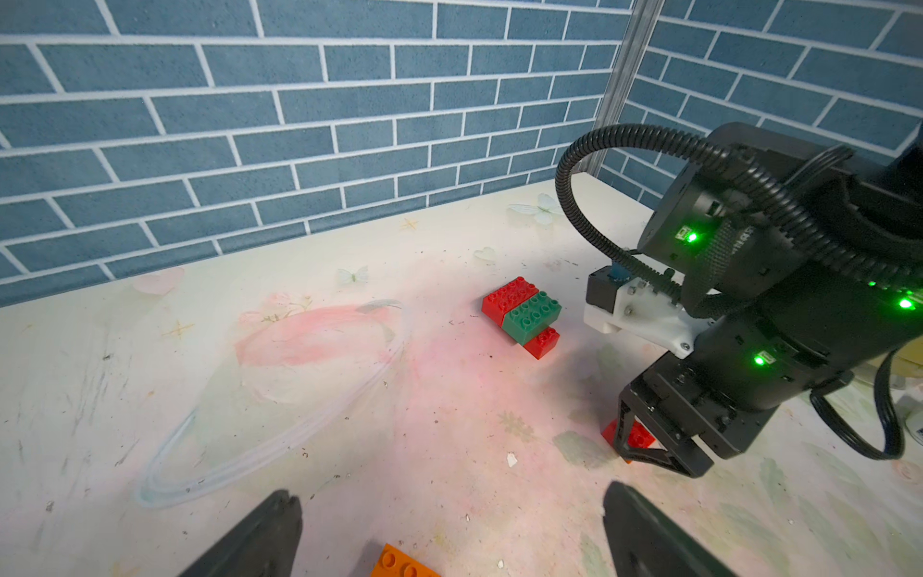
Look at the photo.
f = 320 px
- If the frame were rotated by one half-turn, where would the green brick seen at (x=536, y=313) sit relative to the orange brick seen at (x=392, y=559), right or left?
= left
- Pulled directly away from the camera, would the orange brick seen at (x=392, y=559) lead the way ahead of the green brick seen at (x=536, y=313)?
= no
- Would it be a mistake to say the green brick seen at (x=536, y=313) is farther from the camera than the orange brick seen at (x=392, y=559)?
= no
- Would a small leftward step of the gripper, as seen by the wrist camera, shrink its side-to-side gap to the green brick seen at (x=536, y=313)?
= no
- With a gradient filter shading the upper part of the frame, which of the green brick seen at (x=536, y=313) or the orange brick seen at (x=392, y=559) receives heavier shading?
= the green brick
